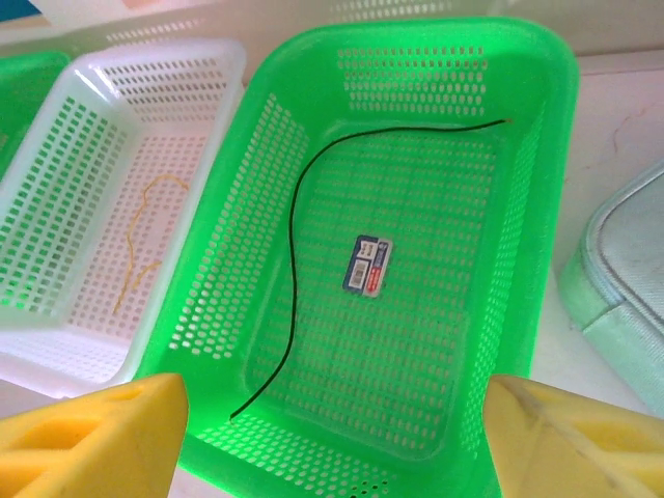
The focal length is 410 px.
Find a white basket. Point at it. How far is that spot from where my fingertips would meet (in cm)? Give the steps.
Where the fingertips would meet: at (335, 394), depth ≈ 9.4 cm
White basket: at (157, 53), depth ≈ 43.3 cm
Forward = object depth - fingertip depth = 43.3 - 9.4 = 33.9 cm
Right of the fingertips ≈ -18.6 cm
Down from the fingertips ≈ -24.3 cm
Distance = √(forward² + right² + down²) = √(33.9² + (-18.6)² + (-24.3)²) = 45.7 cm
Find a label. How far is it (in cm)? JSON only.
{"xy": [368, 263], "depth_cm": 37.2}
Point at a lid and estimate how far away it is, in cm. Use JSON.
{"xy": [623, 281], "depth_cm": 22.7}
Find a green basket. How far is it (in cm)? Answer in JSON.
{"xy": [550, 156], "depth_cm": 26.0}
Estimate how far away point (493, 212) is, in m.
0.349
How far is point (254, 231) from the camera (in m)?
0.382
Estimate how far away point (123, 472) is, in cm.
6.9
